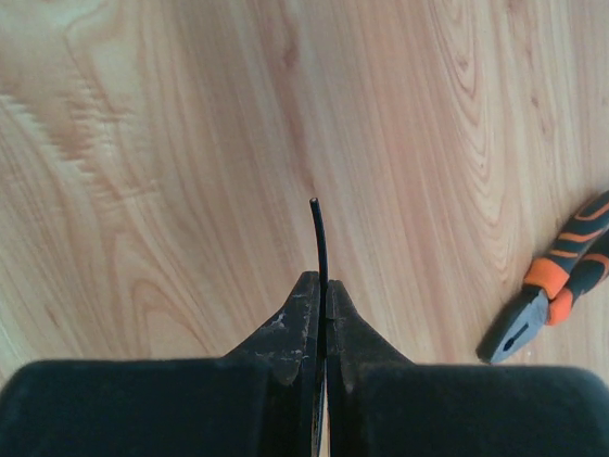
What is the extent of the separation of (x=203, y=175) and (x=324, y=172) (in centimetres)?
5.8

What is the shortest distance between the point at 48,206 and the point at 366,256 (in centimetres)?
14.1

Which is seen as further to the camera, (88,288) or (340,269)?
(340,269)

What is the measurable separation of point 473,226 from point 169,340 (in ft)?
0.626

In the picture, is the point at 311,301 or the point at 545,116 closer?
the point at 311,301

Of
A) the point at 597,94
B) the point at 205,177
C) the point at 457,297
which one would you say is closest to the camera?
the point at 205,177

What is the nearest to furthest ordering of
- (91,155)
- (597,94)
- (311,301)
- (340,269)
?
(311,301), (91,155), (340,269), (597,94)

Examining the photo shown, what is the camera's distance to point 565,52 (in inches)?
11.56

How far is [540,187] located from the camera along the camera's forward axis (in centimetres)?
29.7

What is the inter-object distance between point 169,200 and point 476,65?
19.3cm

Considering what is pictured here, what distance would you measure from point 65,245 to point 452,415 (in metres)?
0.151

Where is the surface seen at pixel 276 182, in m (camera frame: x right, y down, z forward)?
(-0.012, -0.020, 0.188)

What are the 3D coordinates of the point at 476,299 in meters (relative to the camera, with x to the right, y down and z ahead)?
(0.113, 0.046, 0.273)

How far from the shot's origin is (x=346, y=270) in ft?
0.703

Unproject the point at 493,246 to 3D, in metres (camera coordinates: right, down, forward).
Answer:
(0.126, 0.012, 0.276)

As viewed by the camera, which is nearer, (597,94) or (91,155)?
(91,155)

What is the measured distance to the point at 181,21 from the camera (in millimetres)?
160

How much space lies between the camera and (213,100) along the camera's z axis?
170mm

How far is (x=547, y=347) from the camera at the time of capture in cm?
33.1

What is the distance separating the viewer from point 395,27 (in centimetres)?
21.2

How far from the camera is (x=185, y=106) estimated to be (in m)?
0.165

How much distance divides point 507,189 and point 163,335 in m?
0.230

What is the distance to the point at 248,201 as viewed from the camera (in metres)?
0.182
